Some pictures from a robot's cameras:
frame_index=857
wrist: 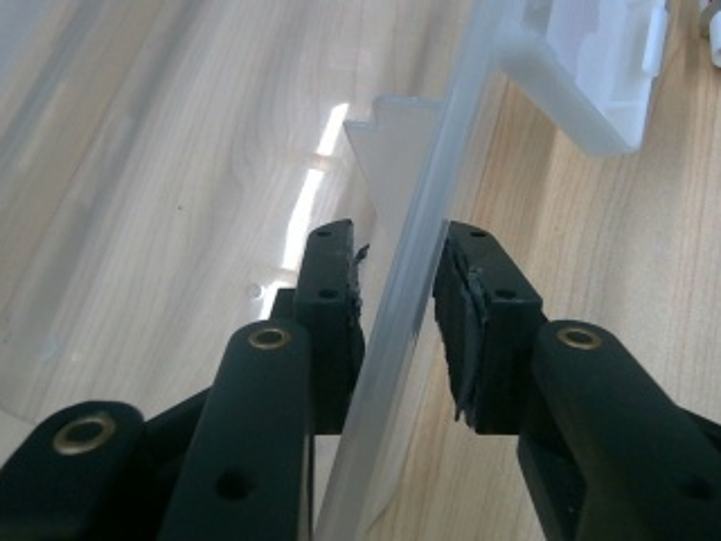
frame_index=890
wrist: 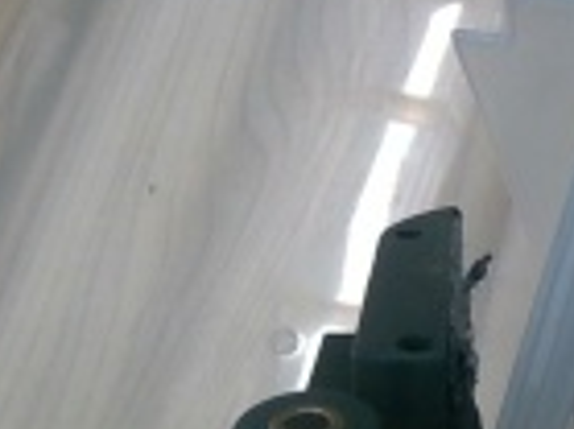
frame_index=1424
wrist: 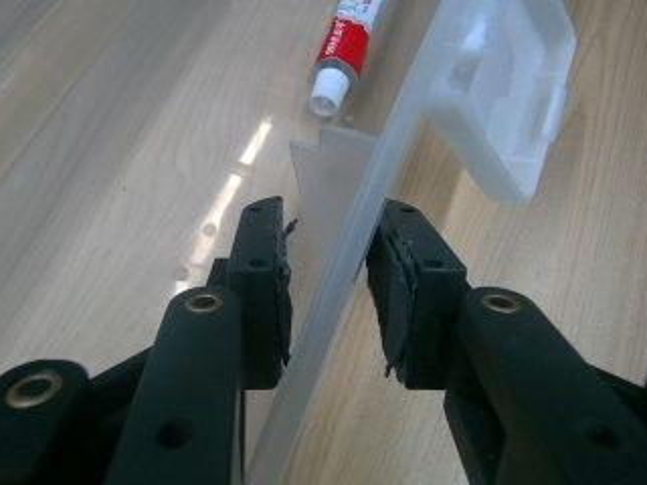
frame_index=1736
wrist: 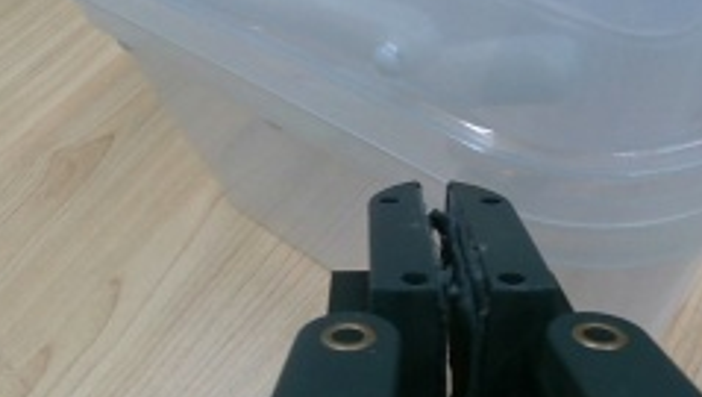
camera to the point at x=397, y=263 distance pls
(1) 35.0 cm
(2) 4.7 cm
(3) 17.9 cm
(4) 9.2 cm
4
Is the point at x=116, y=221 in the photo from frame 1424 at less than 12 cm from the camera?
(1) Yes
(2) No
2
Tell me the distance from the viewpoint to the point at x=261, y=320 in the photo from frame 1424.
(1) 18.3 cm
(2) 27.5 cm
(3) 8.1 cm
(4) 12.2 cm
3
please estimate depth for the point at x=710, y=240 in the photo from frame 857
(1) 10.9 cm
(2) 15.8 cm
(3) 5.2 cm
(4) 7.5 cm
2
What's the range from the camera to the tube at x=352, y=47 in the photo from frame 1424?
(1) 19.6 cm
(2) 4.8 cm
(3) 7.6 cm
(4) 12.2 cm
1
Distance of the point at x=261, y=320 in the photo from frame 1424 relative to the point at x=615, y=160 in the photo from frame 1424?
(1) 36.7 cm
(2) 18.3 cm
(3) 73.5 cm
2
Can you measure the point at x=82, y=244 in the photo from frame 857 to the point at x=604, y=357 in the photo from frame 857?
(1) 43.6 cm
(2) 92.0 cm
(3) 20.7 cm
3
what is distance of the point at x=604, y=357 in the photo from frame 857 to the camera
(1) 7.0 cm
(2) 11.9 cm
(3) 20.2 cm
1
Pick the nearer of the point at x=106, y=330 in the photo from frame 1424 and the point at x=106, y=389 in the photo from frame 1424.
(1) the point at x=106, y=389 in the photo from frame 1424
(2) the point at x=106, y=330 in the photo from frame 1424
1
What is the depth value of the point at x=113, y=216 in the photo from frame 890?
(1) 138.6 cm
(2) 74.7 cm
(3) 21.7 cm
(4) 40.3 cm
3
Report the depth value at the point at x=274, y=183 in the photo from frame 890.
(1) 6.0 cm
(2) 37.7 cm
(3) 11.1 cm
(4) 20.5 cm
4
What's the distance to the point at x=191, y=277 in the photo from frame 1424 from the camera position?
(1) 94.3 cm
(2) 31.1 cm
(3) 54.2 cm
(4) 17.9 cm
4
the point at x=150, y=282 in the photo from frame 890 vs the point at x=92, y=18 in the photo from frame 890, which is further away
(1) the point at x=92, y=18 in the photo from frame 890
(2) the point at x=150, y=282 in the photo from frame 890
1
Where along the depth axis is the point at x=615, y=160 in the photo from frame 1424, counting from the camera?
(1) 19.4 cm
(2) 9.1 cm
1
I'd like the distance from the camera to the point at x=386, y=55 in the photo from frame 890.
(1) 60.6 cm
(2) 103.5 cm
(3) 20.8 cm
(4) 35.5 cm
3
